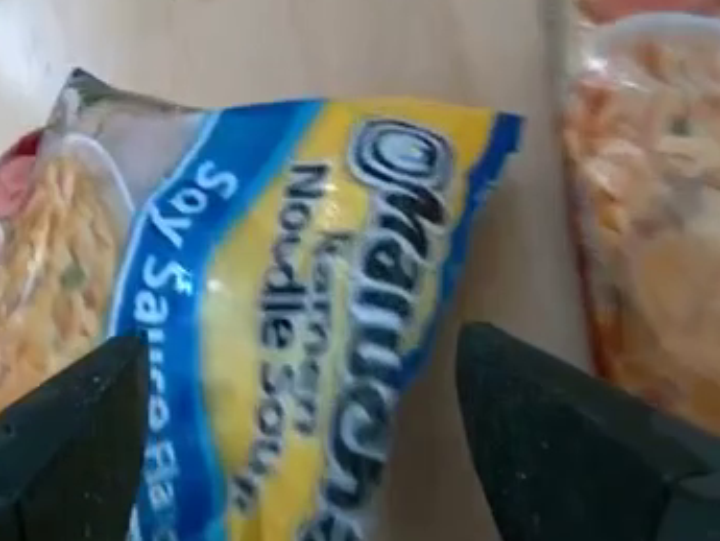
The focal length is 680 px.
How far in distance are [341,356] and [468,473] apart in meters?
0.060

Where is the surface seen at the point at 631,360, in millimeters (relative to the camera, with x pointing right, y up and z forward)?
(45, -15, 124)

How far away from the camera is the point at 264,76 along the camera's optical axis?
0.683ft

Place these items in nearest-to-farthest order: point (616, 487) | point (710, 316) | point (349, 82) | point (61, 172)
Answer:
point (616, 487) → point (710, 316) → point (61, 172) → point (349, 82)

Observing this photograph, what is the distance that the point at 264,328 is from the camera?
4.56 inches

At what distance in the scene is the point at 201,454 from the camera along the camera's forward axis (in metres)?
0.112

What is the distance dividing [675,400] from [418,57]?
0.113m

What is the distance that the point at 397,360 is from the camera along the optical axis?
11.1cm

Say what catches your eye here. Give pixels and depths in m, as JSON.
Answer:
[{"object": "blue soy sauce packet", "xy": [261, 320], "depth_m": 0.116}]

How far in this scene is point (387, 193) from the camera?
12.0cm

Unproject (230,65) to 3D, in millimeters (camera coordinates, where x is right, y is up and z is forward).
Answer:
(-42, 66, 215)

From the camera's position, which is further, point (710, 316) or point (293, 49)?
point (293, 49)

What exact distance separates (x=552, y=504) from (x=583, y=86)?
0.083 metres

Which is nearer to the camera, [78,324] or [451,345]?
[78,324]

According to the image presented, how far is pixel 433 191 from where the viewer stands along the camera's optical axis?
0.402 ft

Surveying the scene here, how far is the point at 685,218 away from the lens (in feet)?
0.402

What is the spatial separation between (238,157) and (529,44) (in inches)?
3.58

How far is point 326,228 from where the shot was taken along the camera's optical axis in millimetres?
119
